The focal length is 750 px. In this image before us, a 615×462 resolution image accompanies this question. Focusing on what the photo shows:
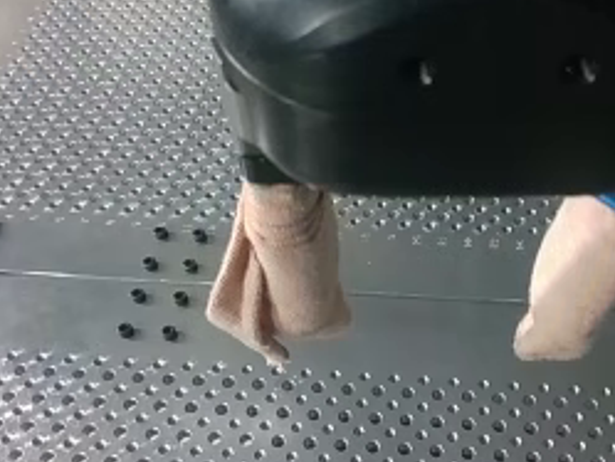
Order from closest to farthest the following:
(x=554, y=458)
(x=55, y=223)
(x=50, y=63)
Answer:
(x=554, y=458) < (x=55, y=223) < (x=50, y=63)

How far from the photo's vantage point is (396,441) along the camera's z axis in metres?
0.468

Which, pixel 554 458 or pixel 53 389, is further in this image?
pixel 53 389

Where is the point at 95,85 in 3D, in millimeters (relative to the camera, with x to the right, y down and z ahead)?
(-193, -133, 727)

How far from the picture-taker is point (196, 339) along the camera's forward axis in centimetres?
53.1

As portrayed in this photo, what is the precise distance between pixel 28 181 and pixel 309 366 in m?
0.299

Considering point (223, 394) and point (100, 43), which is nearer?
point (223, 394)

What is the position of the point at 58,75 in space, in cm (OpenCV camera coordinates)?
(-22.9, -14.4, 74.0)

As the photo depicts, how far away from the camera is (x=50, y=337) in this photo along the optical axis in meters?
0.539

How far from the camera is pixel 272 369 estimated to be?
50.8cm

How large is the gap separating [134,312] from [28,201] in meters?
0.153

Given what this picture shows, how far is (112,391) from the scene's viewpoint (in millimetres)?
510

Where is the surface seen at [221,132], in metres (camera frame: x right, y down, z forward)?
(-0.074, -0.086, 0.671)

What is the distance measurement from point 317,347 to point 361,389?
0.044 meters

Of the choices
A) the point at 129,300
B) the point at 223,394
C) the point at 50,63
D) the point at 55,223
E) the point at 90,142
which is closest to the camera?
the point at 223,394

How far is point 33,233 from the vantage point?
0.608 m

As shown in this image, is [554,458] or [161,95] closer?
[554,458]

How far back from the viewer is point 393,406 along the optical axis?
1.598ft

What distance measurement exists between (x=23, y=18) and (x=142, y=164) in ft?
0.880

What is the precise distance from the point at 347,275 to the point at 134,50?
0.357m

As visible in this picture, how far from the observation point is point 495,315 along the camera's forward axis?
19.97 inches

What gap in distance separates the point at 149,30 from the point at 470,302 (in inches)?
17.82

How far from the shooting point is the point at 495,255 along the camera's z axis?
0.526m
